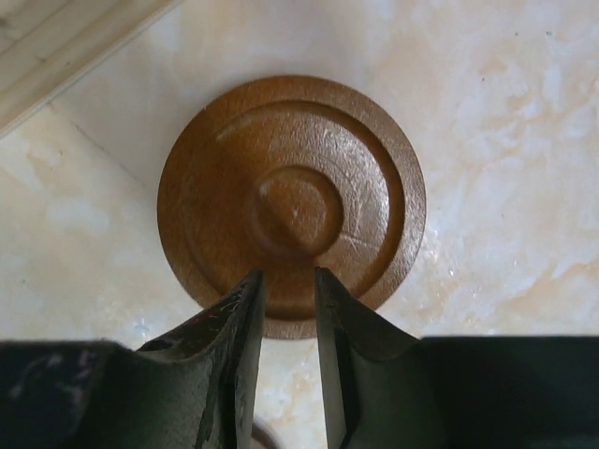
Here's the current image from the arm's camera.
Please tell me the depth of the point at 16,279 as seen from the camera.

The camera is 159 mm from the point at 16,279.

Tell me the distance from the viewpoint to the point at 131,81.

The camera is 145 mm from the point at 131,81.

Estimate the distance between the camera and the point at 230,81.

That's 148 mm.

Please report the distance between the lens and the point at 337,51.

Approximately 148 mm.

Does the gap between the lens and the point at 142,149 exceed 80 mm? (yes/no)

Yes.

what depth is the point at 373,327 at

Around 88 mm.

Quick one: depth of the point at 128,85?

It's about 145 mm away.

